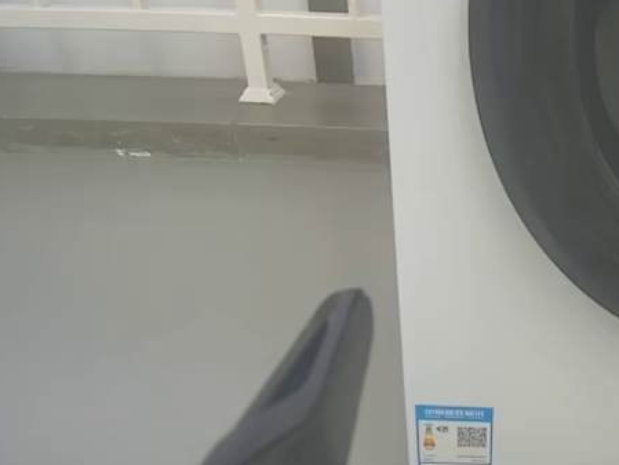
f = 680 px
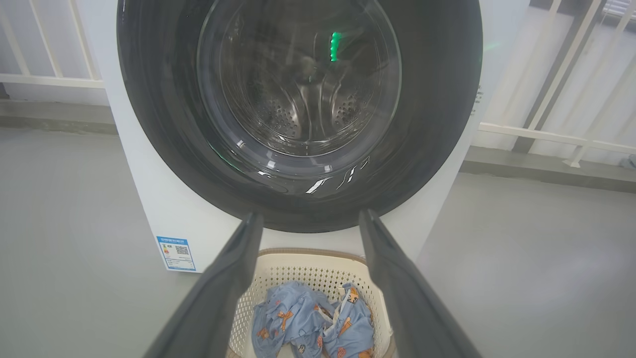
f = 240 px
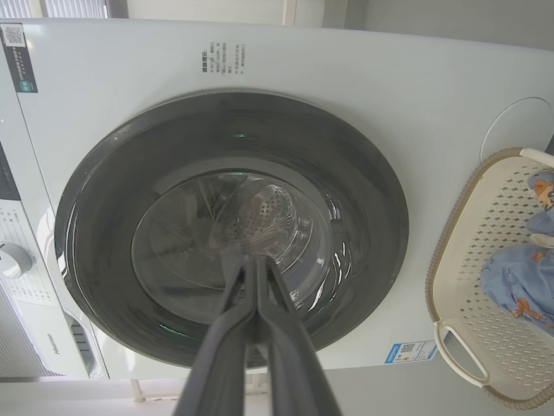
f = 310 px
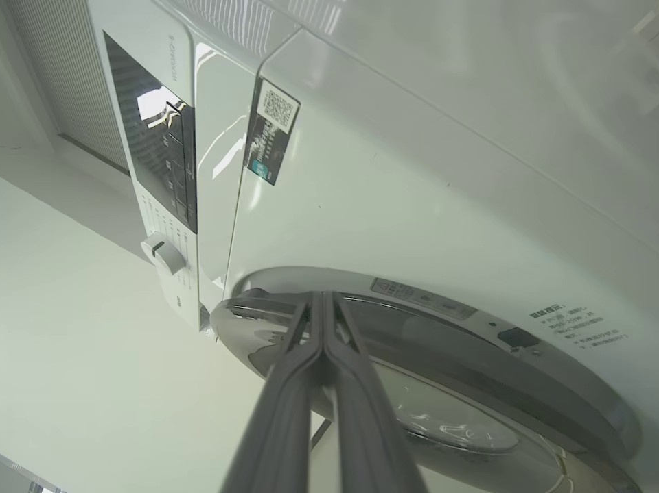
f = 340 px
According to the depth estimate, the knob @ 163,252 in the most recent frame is 36.4 cm from the camera.
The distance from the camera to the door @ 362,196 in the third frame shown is 38.6 cm.
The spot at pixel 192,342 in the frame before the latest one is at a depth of 49.6 cm.
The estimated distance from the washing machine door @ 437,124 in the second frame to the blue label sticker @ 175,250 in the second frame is 55.7 cm.
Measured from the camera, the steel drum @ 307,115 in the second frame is 41.8 cm away.
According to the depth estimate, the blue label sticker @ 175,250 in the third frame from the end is 52.1 cm from the camera.
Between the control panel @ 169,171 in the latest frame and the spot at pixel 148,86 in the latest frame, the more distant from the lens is the control panel @ 169,171 in the latest frame.
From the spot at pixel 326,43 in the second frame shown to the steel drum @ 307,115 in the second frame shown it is 11.6 cm.
